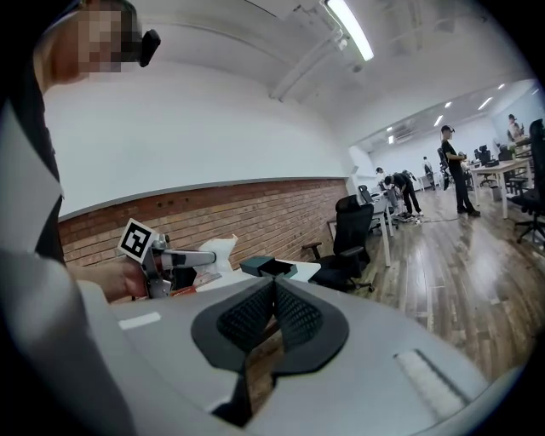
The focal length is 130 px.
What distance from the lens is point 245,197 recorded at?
114.2cm

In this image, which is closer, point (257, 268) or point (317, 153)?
point (257, 268)

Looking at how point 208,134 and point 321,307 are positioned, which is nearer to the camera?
point 321,307

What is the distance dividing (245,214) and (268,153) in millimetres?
659

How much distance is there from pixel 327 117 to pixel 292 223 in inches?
113.10

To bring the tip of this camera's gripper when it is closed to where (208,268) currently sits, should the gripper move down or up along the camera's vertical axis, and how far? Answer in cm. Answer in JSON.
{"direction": "down", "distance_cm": 5.6}

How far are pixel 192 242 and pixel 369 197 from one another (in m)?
3.606

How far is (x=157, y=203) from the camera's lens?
0.707 m

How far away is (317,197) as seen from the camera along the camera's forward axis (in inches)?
73.07

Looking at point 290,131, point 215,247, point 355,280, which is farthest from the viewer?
point 290,131

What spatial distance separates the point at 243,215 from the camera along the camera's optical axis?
1.100 meters

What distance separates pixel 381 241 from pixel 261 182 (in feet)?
8.071

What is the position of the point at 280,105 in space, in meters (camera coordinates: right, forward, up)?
(0.090, 1.606, 1.688)

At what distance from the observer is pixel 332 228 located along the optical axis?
1.869 metres

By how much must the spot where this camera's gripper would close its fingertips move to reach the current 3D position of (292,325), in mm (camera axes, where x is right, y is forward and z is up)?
(20, -30, -27)

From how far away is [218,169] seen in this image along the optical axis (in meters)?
0.888

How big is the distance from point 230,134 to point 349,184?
8.822ft

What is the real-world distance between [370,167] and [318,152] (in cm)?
380.6

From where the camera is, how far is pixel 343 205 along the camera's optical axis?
137.2 centimetres

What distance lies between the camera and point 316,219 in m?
1.732

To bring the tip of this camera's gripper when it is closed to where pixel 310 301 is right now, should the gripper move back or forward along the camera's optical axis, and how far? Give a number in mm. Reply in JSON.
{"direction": "back", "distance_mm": 39}

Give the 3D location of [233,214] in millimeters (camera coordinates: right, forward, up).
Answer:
(-341, 1044, 14)

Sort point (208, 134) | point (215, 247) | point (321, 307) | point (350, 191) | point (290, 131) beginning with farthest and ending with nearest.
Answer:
point (350, 191) > point (290, 131) > point (208, 134) > point (215, 247) > point (321, 307)

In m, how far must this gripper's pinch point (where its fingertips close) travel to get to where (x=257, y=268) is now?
0.665

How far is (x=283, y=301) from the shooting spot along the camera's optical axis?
0.089m

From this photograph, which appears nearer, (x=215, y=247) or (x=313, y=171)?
(x=215, y=247)

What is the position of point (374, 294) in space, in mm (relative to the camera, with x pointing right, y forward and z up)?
(1024, 1006, -807)
